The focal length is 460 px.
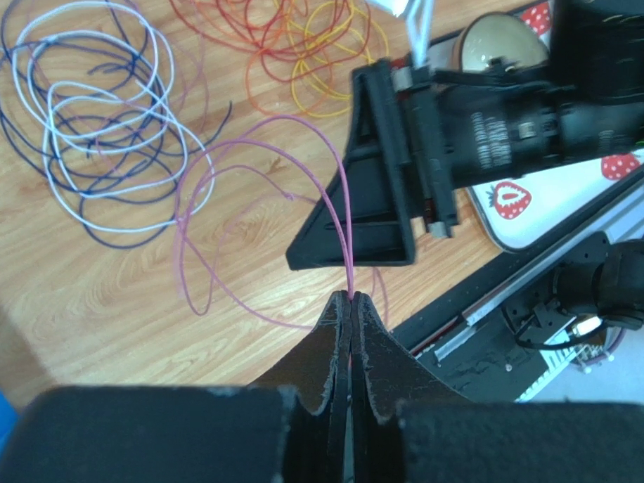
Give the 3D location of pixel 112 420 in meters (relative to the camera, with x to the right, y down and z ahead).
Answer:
(-0.014, 0.012, 0.032)

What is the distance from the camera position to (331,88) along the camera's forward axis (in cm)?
47.7

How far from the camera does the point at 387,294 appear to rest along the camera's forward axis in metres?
0.48

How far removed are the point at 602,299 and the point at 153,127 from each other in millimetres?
472

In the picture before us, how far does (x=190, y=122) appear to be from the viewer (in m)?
0.43

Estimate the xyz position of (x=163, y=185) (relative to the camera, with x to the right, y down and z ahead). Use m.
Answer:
(-0.139, -0.050, 0.414)

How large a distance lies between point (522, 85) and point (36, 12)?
1.297 ft

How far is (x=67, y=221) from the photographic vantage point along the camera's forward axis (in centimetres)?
38.8

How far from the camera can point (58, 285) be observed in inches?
15.01

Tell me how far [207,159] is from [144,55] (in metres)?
0.11

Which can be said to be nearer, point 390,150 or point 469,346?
point 390,150

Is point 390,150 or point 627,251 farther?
point 627,251

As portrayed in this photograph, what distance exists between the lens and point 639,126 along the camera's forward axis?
20.4 cm

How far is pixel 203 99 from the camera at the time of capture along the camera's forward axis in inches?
17.06

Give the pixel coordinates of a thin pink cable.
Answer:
(203, 185)

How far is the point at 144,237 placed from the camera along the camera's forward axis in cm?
40.6

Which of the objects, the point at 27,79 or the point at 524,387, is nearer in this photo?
the point at 27,79

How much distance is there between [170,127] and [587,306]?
47.7 cm
